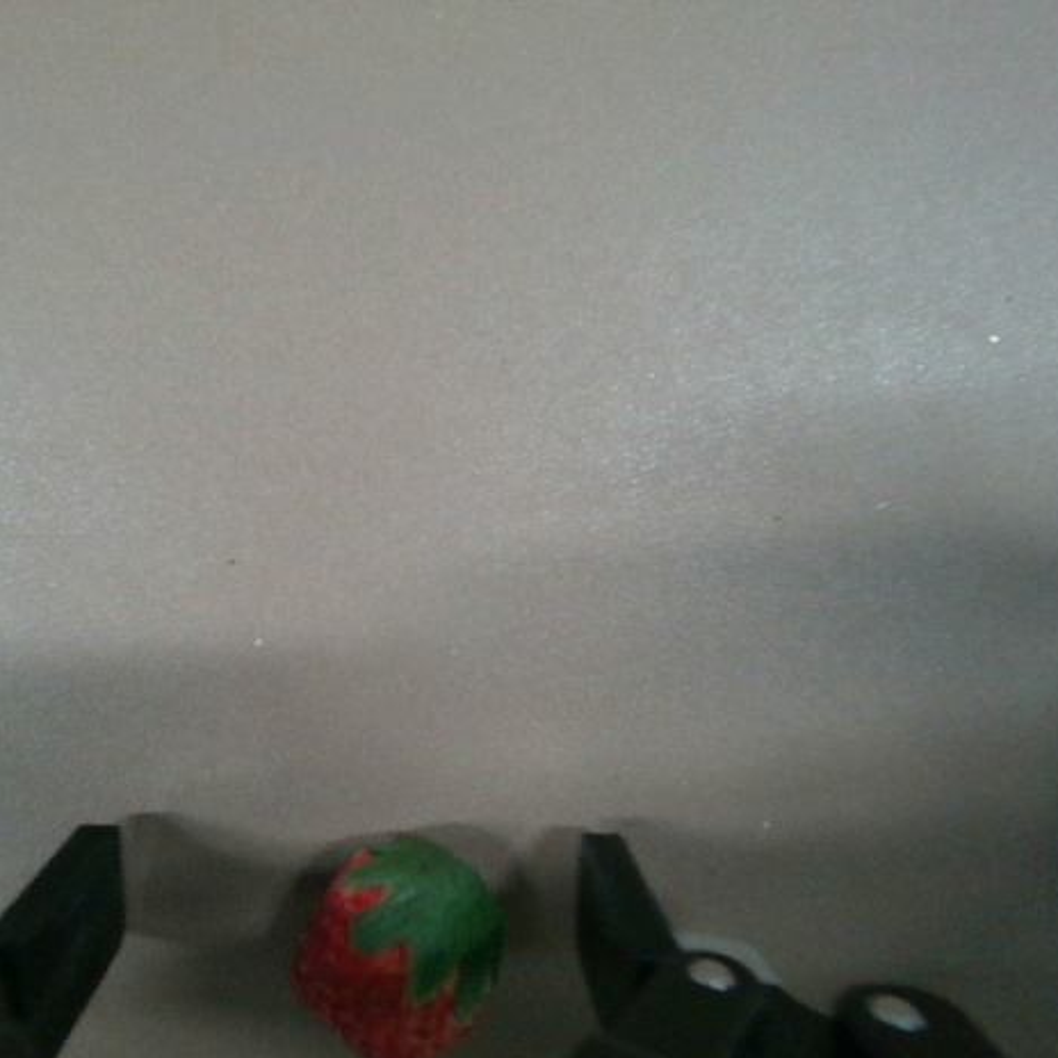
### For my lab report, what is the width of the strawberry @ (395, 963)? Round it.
3cm.

